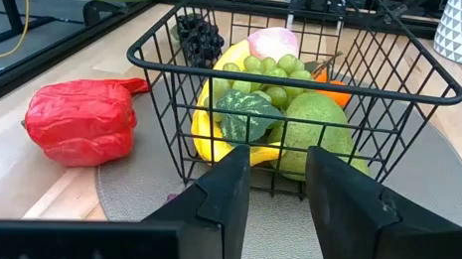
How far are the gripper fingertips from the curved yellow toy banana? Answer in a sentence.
That's about 5.9 inches.
